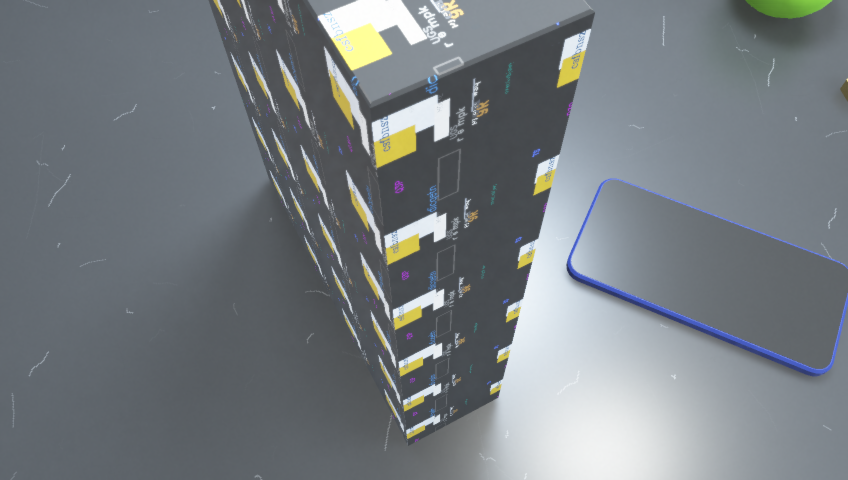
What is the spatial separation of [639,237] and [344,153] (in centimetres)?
30.3

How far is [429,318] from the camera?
28.5 centimetres

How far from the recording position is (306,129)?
0.863 feet

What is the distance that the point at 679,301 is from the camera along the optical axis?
1.501 ft

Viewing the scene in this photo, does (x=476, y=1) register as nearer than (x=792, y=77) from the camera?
Yes

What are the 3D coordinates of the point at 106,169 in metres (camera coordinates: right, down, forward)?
(-0.208, -0.046, 0.515)

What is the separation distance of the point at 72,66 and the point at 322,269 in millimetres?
265

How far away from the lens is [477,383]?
39.2cm

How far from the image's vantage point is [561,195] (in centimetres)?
50.2

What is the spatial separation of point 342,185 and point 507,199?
0.051 m

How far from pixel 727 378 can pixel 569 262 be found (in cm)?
11.0

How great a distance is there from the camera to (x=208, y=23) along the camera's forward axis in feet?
1.883

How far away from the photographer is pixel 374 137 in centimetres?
17.5

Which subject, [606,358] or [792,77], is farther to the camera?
[792,77]

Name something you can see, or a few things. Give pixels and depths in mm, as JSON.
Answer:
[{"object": "box", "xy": [414, 170], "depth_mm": 195}]

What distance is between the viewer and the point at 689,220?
48.3 centimetres

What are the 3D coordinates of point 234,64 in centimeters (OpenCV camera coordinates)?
(-9.4, -8.7, 39.1)
